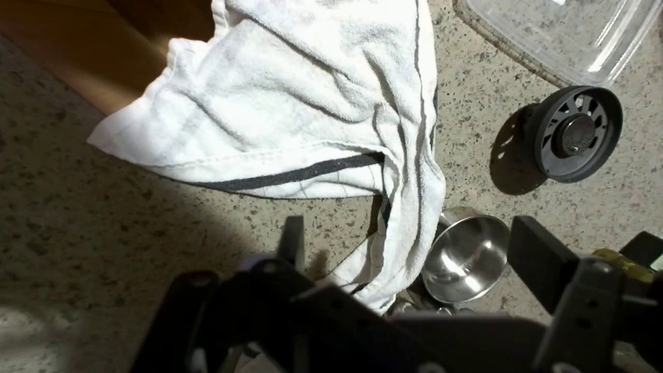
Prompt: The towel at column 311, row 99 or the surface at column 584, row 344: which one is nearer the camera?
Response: surface at column 584, row 344

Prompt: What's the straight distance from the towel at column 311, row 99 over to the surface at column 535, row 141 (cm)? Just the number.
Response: 21.8

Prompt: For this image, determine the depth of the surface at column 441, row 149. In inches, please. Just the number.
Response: 16.0

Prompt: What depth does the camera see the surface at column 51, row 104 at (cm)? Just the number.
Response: 29.4

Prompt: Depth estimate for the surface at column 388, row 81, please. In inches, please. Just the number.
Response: 13.6

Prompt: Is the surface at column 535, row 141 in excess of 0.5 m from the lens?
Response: no

